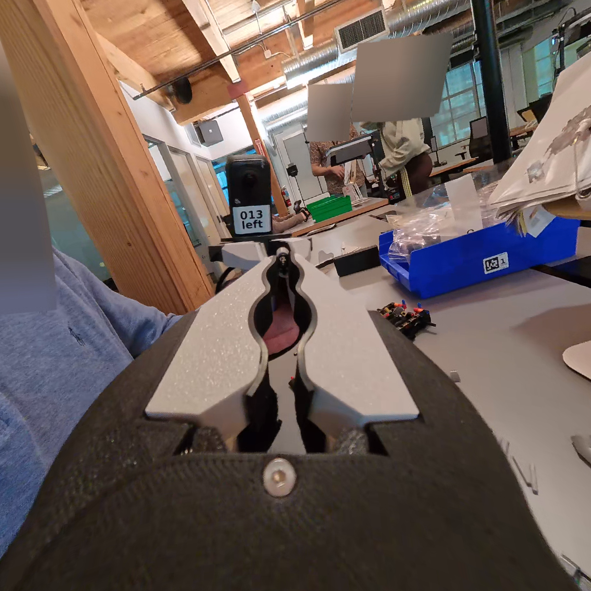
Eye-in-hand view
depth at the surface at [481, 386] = 32.9 cm
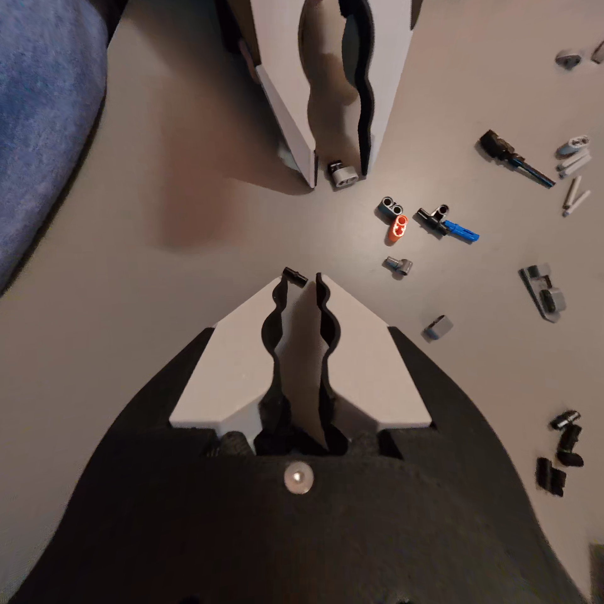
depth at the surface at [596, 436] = 15.4 cm
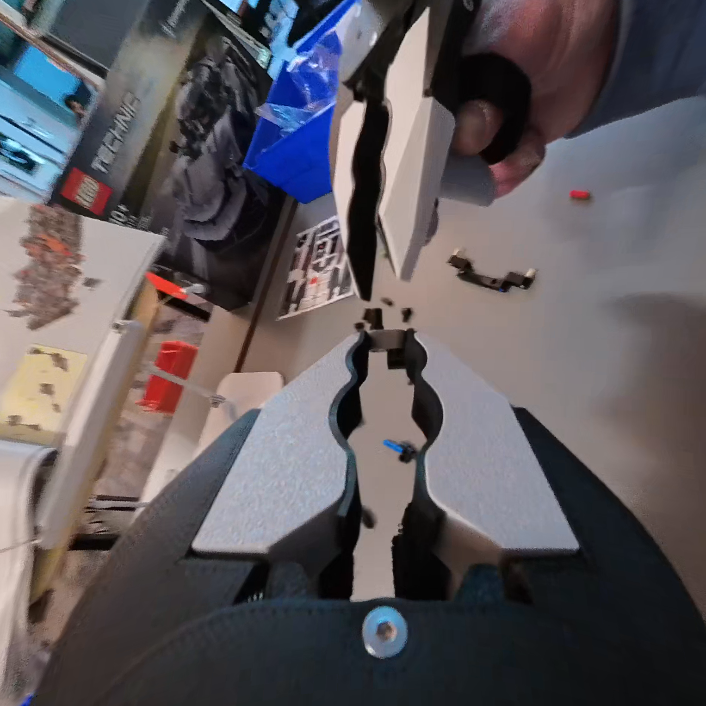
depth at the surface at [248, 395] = 52.6 cm
